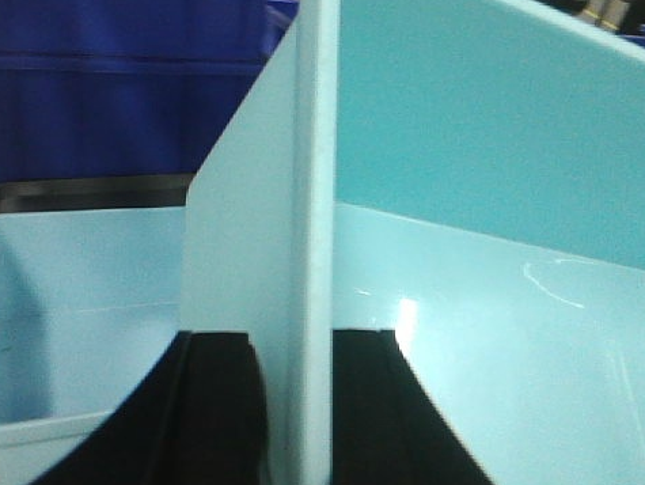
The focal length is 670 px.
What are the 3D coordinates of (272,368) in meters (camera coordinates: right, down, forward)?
(-0.008, 0.021, 0.113)

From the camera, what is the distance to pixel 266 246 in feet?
0.43

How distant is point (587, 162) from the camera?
0.24 metres

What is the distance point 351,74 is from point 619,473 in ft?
0.60

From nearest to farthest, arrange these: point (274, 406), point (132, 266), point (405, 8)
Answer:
point (274, 406)
point (405, 8)
point (132, 266)

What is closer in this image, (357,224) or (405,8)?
(405,8)

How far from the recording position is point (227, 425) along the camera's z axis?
3.76 inches

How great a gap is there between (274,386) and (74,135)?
70.8cm

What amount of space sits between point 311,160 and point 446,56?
87mm

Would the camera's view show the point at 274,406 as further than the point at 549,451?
No

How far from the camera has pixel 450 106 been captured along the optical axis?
0.670 feet

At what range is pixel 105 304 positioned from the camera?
25.26 inches

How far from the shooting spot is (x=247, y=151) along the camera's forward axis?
163 mm

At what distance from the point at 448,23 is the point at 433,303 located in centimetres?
10.5

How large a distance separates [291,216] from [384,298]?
12.1 centimetres

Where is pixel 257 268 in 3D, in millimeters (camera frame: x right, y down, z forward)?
(-13, 5, 133)

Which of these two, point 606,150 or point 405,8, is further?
point 606,150

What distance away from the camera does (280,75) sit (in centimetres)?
14.8

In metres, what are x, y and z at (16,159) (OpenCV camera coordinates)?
(-0.346, -0.093, 0.736)

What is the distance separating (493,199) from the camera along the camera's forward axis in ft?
0.83

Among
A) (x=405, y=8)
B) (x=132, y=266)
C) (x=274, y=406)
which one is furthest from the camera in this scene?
(x=132, y=266)

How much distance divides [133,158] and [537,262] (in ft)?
2.02

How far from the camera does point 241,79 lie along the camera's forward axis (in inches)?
31.52
